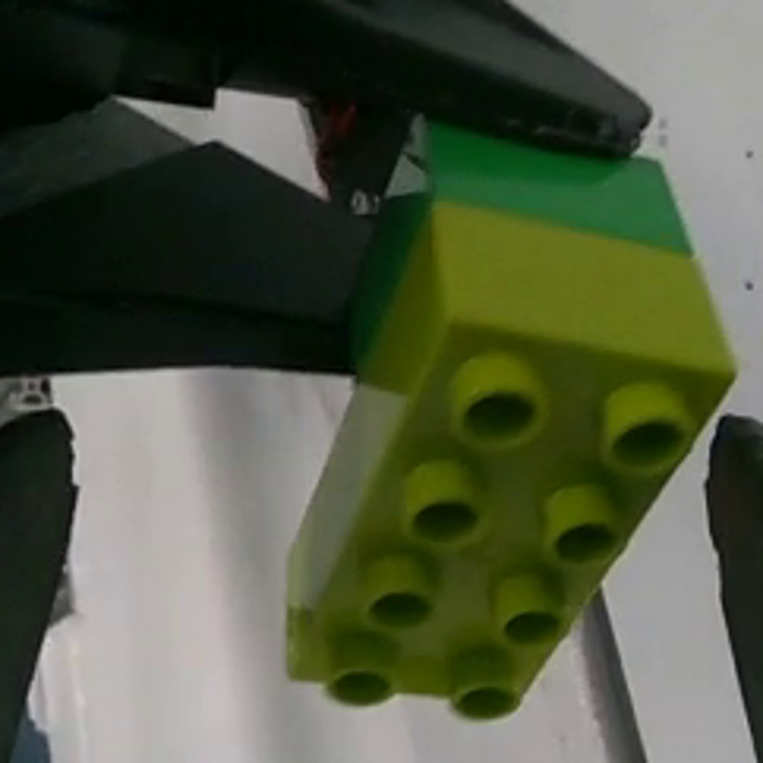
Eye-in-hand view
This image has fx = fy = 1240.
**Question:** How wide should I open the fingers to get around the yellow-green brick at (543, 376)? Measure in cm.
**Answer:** 3.3cm

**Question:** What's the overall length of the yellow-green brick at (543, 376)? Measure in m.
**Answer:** 0.057m

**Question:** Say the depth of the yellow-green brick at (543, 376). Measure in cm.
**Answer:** 12.1cm

